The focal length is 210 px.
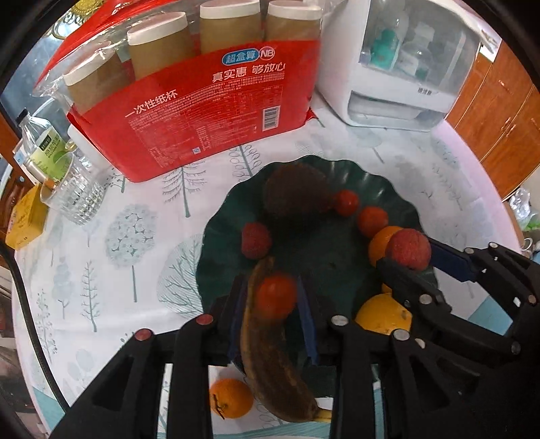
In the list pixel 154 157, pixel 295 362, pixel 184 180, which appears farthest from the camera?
pixel 184 180

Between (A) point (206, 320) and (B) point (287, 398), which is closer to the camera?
(A) point (206, 320)

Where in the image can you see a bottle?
(41, 145)

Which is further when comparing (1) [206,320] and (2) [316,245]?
(2) [316,245]

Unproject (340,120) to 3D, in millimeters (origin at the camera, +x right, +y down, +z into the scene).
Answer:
(116, -176, 291)

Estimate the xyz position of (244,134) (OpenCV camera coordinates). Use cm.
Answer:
(-3.1, -12.1, 24.8)

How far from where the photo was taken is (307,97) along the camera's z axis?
0.229m

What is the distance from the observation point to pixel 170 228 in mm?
219

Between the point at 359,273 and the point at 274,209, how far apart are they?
4.11 inches

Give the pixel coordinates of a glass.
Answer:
[76, 199]

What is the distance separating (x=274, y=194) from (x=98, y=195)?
27.3 cm

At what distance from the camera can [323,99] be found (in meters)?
0.312

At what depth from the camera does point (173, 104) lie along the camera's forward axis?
158mm

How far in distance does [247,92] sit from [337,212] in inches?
6.26

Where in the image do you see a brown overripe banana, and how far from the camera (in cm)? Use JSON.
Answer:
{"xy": [270, 365], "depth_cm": 12.2}

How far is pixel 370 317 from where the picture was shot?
5.45 inches

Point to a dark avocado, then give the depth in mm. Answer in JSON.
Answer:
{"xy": [295, 192], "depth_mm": 167}

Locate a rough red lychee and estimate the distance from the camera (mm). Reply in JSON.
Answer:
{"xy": [408, 249], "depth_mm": 107}

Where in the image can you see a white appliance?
(398, 68)

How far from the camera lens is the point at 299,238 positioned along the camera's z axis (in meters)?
0.204

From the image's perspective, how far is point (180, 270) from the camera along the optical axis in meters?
0.200

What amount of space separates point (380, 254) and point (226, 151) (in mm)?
224

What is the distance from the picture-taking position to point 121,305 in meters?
0.182
